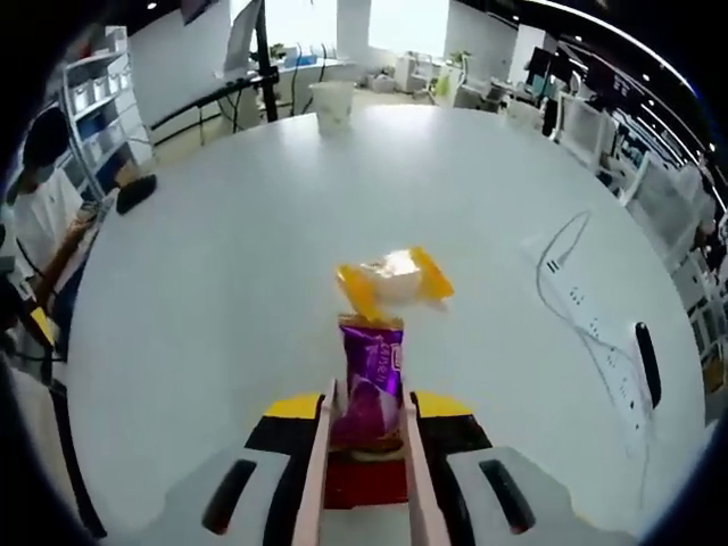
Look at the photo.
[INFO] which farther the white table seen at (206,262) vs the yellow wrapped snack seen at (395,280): the white table
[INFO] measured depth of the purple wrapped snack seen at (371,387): 122 mm
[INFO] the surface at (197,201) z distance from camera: 240 mm
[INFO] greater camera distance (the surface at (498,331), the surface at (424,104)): the surface at (424,104)
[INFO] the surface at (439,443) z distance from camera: 64 mm
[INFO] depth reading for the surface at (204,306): 164 mm
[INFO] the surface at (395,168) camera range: 278 mm
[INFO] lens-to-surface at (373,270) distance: 165 mm
